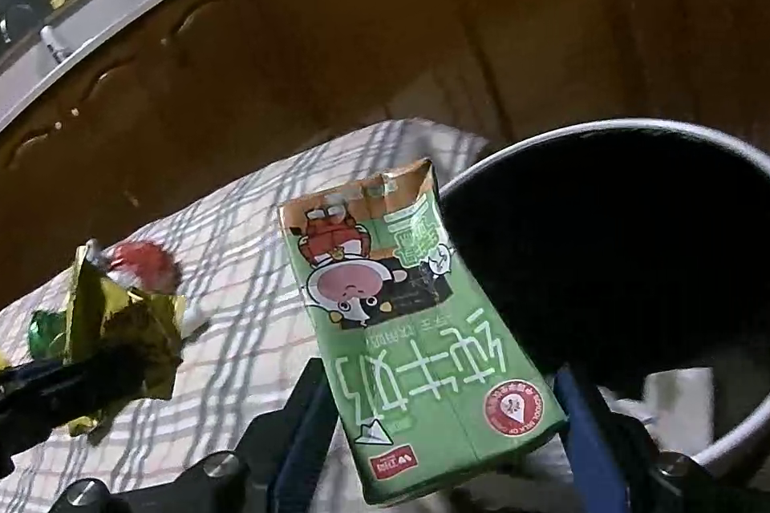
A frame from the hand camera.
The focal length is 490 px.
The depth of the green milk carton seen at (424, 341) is 0.110 metres.
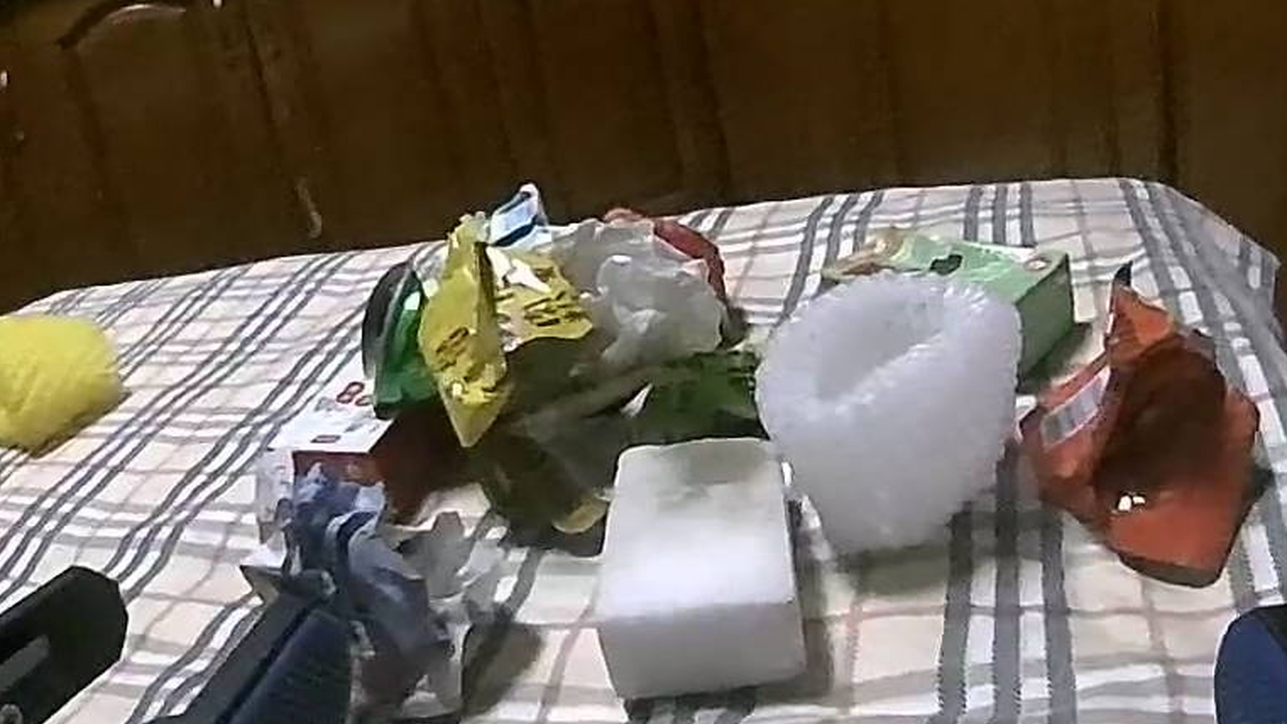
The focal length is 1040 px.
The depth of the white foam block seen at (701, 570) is 0.249 metres.
